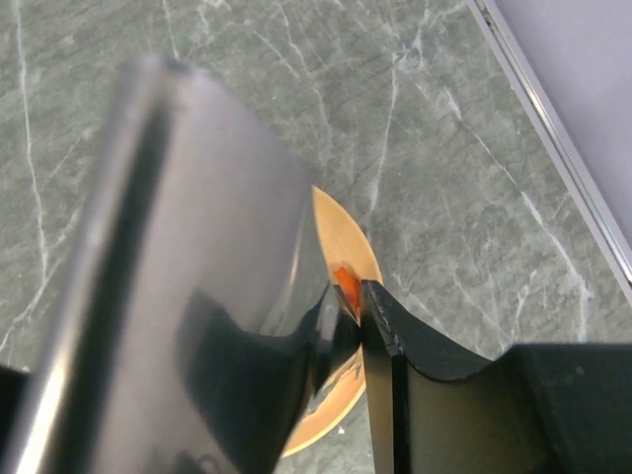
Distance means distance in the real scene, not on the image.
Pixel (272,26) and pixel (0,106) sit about 21.8 cm from each other.
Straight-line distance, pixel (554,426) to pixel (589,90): 42.1 cm.
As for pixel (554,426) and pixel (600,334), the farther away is pixel (600,334).
